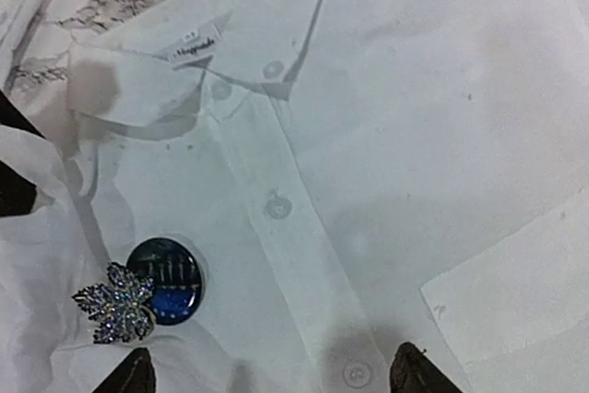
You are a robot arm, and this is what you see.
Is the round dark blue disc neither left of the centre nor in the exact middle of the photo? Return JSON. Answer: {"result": "no"}
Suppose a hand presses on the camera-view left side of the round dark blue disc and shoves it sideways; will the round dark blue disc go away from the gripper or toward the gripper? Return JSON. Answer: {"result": "toward the gripper"}
